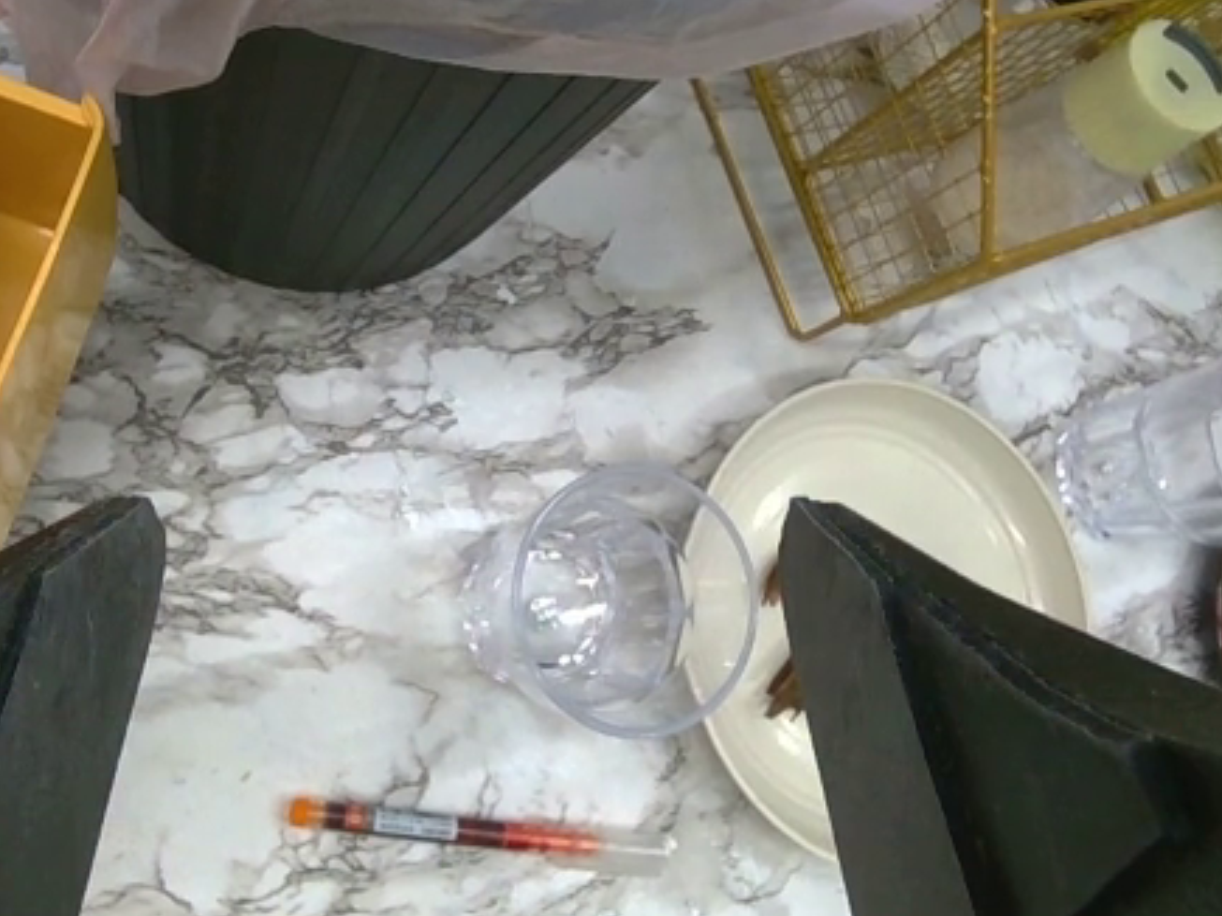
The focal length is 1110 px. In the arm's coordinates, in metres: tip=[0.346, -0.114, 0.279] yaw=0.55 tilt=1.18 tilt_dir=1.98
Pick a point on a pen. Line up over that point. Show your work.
Pen: at (585, 849)
Where the gripper would land: (254, 635)
Error right in the image ≈ 0.123 m
Error up in the image ≈ -0.075 m
Image right, in the arm's axes = (cos(yaw), sin(yaw)) = (cos(0.55), sin(0.55)) = (0.853, 0.523)
Image up, in the arm's axes = (-sin(yaw), cos(yaw)) = (-0.523, 0.853)
Move = error right × image right + error up × image up = 0.123 × (0.853, 0.523) + (-0.075) × (-0.523, 0.853) = (0.144, 0.000) m
New position = tip + move = (0.346, -0.114) + (0.144, 0.000) = (0.490, -0.114) m
Length of the move = √(0.144² + 0.000²) = 0.144 m
Lined up already (within 0.02 m)? 0.144 ≥ 0.02, so no
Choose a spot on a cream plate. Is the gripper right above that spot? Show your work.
Cream plate: at (891, 450)
Where the gripper would land: (254, 635)
Error right in the image ≈ 0.268 m
Error up in the image ≈ 0.085 m
Image right, in the arm's axes = (cos(yaw), sin(yaw)) = (cos(0.55), sin(0.55)) = (0.853, 0.523)
Image up, in the arm's axes = (-sin(yaw), cos(yaw)) = (-0.523, 0.853)
Move = error right × image right + error up × image up = 0.268 × (0.853, 0.523) + 0.085 × (-0.523, 0.853) = (0.184, 0.213) m
New position = tip + move = (0.346, -0.114) + (0.184, 0.213) = (0.530, 0.099) m
Length of the move = √(0.184² + 0.213²) = 0.281 m
Lined up (within 0.02 m)? 0.281 ≥ 0.02, so no
